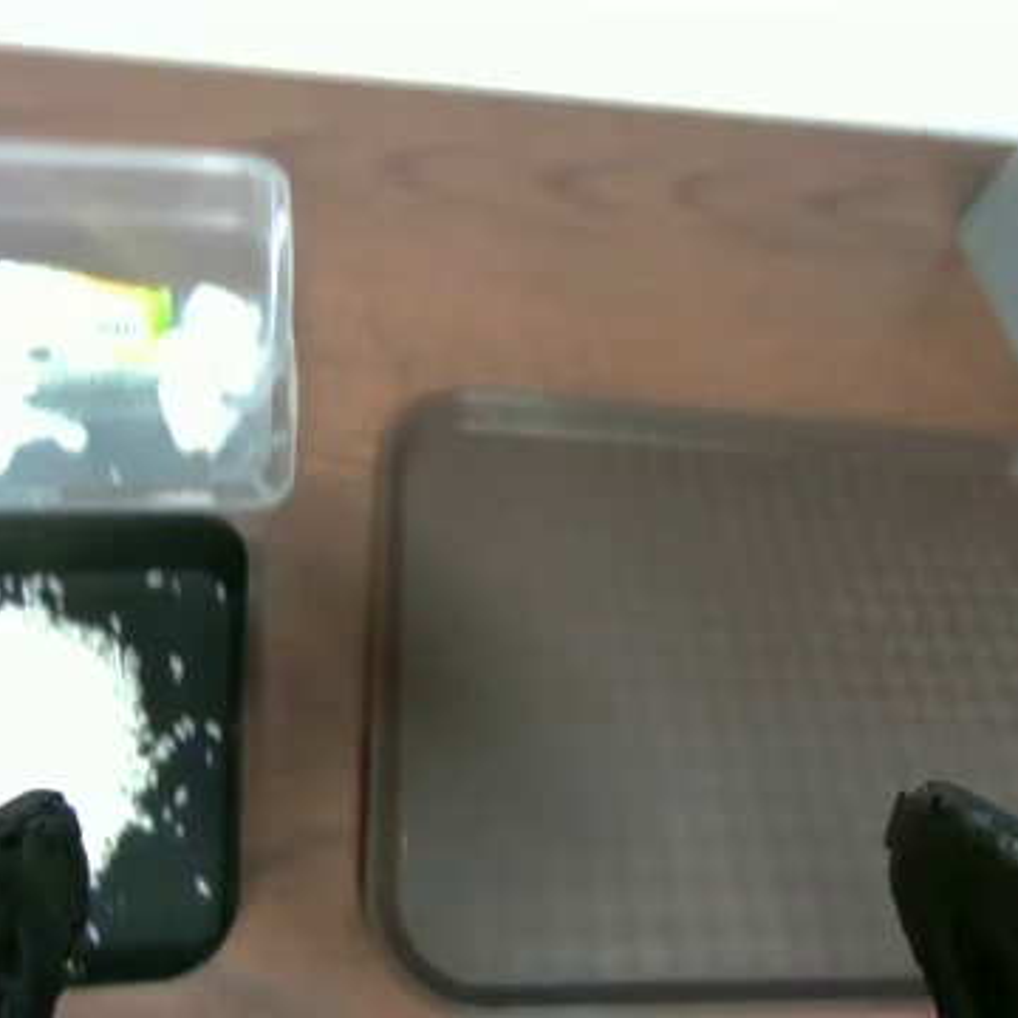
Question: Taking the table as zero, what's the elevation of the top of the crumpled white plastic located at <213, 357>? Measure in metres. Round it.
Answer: 0.09 m

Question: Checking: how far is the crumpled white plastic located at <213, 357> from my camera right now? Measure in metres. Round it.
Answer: 0.39 m

